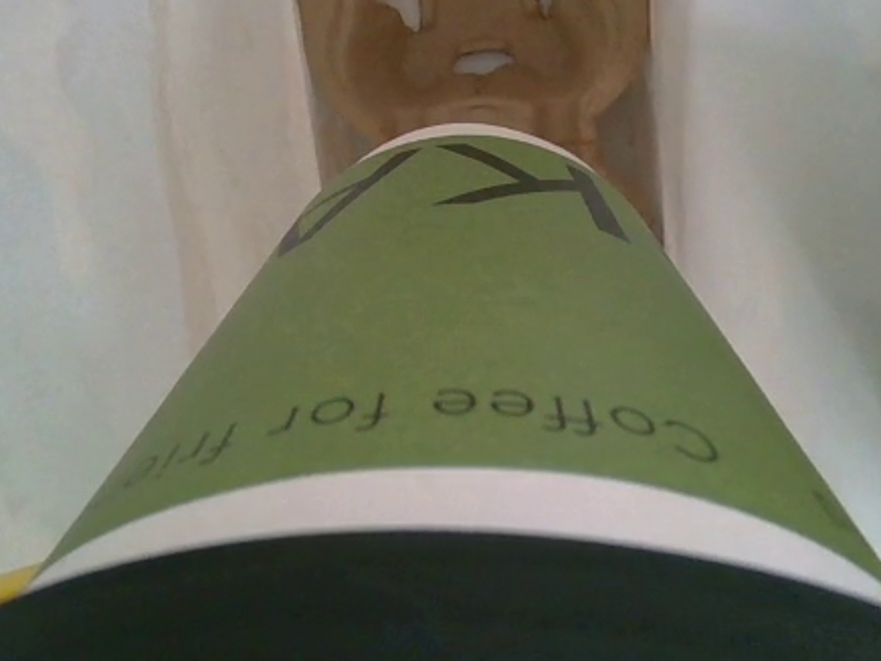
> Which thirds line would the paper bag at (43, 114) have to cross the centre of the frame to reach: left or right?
Right.
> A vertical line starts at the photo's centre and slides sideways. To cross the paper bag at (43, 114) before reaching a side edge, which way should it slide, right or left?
Left.
